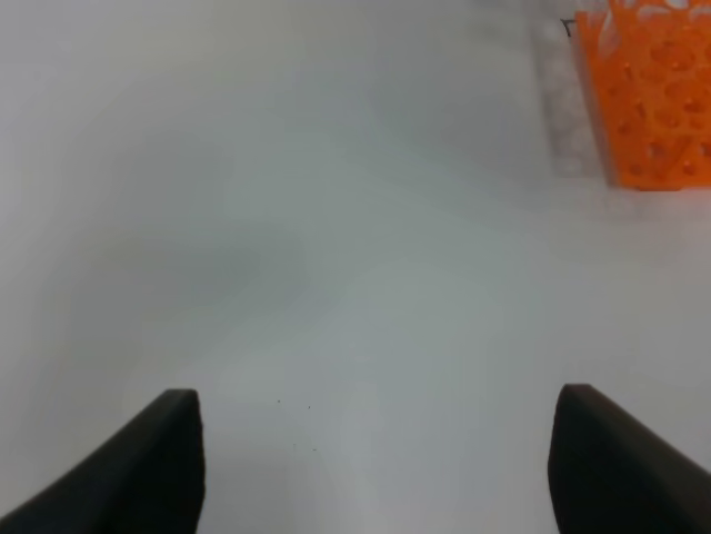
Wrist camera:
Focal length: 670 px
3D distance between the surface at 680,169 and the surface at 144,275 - 13.0 inches
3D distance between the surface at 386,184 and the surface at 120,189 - 6.5 inches
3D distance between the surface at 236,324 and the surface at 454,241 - 5.6 inches
